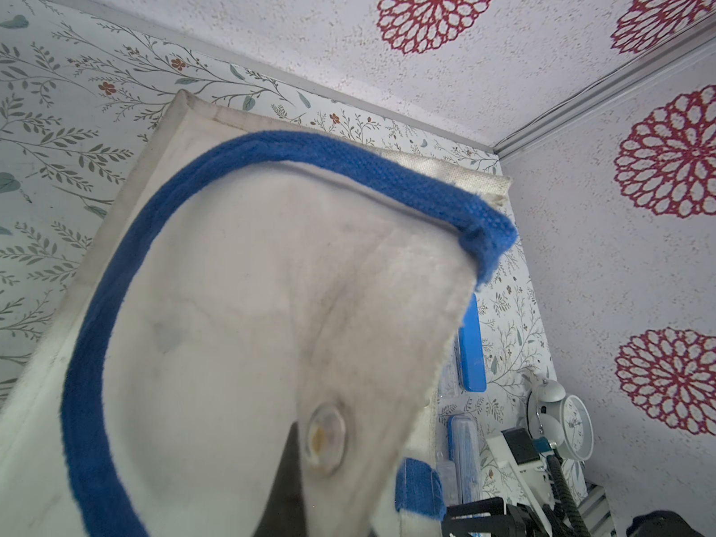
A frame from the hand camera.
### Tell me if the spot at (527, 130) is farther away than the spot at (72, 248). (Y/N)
Y.

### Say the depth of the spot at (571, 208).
Around 75.2 cm.

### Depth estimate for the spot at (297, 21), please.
Estimated at 40.8 cm.

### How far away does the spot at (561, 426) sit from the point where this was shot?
It's roughly 57.8 cm from the lens.

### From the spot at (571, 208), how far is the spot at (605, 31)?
About 31.6 cm.

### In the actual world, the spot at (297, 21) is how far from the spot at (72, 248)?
About 39.0 cm apart.

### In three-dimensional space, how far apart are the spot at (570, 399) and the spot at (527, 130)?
That's roughly 56.1 cm.

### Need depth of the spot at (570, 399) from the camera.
I'd say 61.5 cm.

